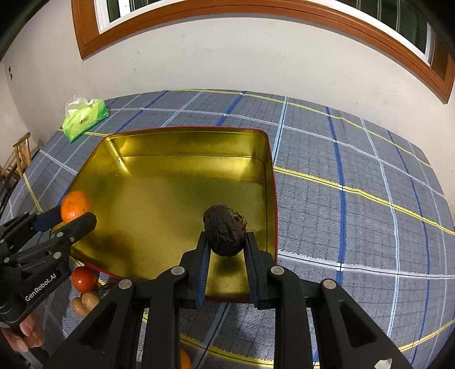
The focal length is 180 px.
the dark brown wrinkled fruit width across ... 2.6 cm
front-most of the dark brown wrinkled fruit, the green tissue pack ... the dark brown wrinkled fruit
